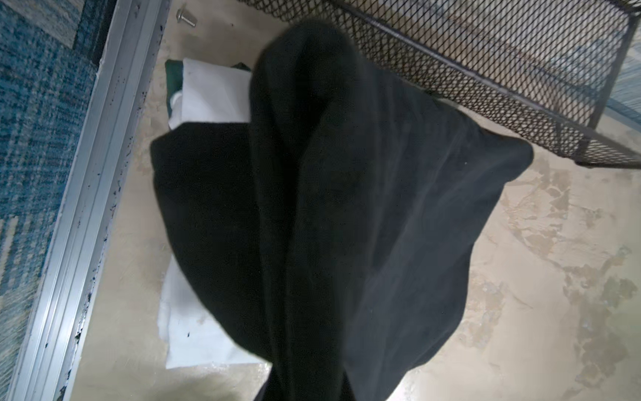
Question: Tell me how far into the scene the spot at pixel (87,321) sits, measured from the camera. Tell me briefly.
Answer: About 223 millimetres from the camera.

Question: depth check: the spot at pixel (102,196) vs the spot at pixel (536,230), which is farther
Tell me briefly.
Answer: The spot at pixel (536,230) is farther.

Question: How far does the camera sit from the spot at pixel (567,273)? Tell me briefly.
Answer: About 348 millimetres.

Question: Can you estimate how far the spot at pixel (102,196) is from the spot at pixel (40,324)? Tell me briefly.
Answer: Roughly 128 millimetres in a straight line.

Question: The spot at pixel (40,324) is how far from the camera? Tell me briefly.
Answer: I'd estimate 224 millimetres.

